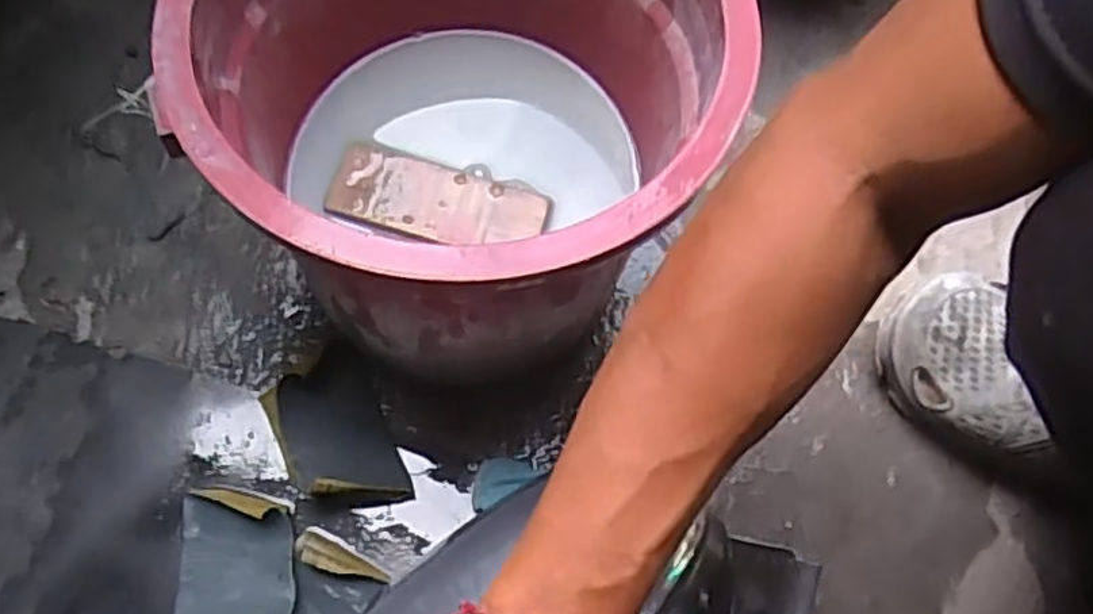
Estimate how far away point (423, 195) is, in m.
0.528
